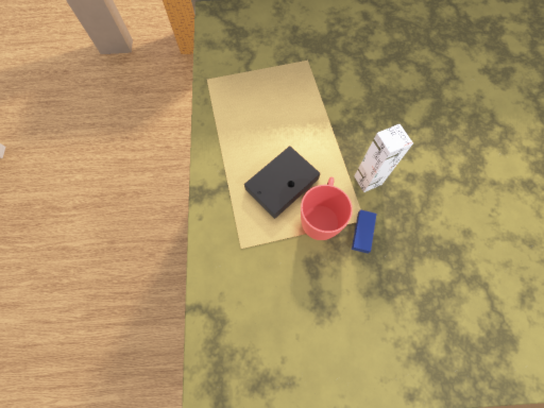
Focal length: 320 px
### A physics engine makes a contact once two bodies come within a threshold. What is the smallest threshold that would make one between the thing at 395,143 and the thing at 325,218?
6.7 cm

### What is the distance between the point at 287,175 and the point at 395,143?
22.6 cm

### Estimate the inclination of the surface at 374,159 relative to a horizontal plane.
90°

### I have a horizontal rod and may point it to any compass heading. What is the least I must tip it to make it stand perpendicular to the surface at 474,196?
90°

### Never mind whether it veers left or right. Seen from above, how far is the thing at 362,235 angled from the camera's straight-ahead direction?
16°

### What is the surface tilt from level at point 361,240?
1°

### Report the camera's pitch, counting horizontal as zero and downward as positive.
69°

